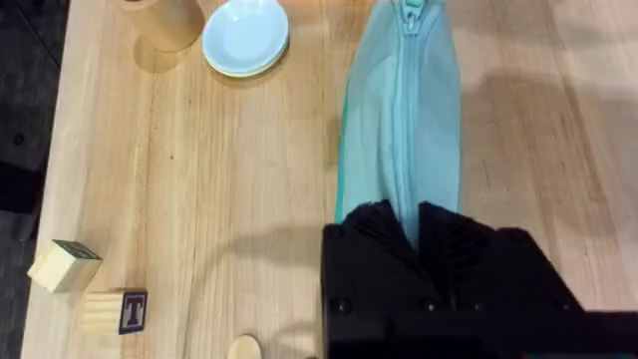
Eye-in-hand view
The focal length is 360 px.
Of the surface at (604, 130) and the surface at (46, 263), the surface at (46, 263) is higher.
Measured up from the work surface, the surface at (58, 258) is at 3 cm.
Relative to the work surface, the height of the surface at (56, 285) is 3 cm.
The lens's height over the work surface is 28 cm.
